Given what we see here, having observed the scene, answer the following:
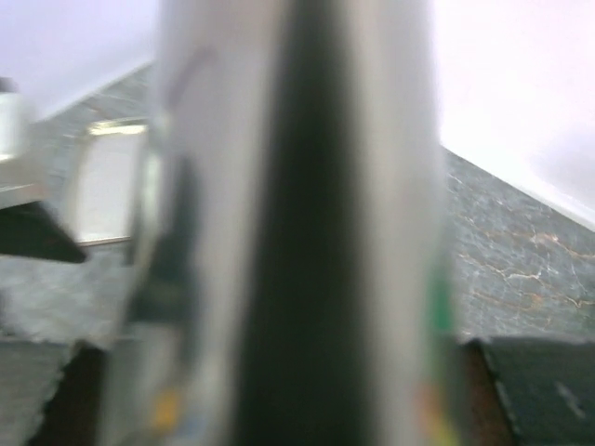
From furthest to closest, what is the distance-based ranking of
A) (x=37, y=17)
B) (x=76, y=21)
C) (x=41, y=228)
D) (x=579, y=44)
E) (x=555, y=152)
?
(x=76, y=21) → (x=37, y=17) → (x=555, y=152) → (x=579, y=44) → (x=41, y=228)

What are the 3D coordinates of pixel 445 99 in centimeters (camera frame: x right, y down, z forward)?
(20.3, -16.8, 49.0)

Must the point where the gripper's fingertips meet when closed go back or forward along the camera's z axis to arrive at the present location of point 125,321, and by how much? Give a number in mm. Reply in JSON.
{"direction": "forward", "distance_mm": 208}

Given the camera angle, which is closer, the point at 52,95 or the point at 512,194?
the point at 512,194

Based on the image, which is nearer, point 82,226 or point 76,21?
point 82,226

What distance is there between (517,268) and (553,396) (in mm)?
443

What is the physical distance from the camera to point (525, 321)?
376 millimetres

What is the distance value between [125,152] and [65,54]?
0.713 ft

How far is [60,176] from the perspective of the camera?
0.445 m

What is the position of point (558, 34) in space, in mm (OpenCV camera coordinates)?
(267, -192, 366)

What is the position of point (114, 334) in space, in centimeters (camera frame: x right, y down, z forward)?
(-17.4, 10.7, 34.7)

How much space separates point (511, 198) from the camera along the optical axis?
463 millimetres

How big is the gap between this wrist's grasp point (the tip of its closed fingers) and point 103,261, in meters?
0.314

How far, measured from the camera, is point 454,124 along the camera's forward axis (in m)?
0.504

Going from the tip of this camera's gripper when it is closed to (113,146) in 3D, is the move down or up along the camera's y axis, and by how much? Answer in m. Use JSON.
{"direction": "up", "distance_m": 0.123}

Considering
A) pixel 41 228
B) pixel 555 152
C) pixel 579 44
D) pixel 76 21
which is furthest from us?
pixel 76 21

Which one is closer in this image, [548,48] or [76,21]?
[548,48]

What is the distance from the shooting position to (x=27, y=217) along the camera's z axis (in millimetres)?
237

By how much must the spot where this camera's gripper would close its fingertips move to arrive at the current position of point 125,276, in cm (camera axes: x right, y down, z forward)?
(-17.8, 3.5, 23.1)

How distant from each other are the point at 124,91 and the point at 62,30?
0.387ft

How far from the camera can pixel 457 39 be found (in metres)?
0.429

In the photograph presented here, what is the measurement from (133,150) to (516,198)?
1.637 ft

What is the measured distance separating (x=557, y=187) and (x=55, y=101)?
70.3cm

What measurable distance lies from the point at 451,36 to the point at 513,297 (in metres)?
0.311

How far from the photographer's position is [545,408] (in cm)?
3.0

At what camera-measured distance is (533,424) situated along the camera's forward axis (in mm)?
30

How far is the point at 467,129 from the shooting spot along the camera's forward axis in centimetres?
49.7
